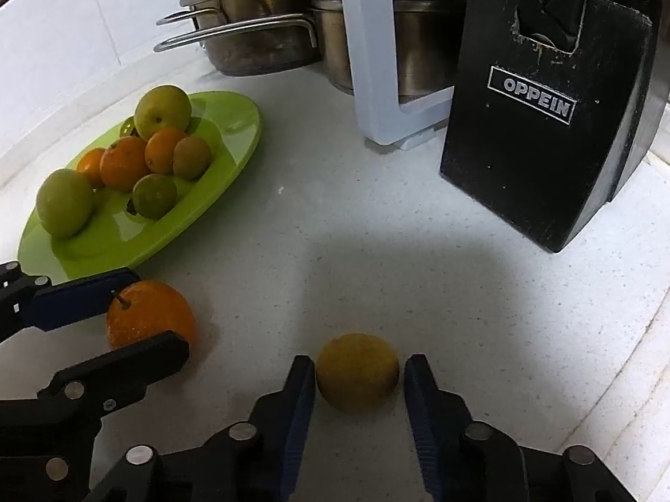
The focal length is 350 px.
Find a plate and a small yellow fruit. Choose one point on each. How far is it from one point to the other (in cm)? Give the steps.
Plate: pixel (234, 128), depth ~ 22.6 cm
Small yellow fruit: pixel (357, 371), depth ~ 10.9 cm
Difference across the image ~ 15.9 cm
Depth difference = 22.6 - 10.9 = 11.7 cm
Total distance = sqrt(difference across the image**2 + depth difference**2) = sqrt(15.9**2 + 11.7**2) = 19.7 cm
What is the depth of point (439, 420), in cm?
8.3
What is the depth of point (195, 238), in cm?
18.5
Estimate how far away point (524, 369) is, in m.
0.125
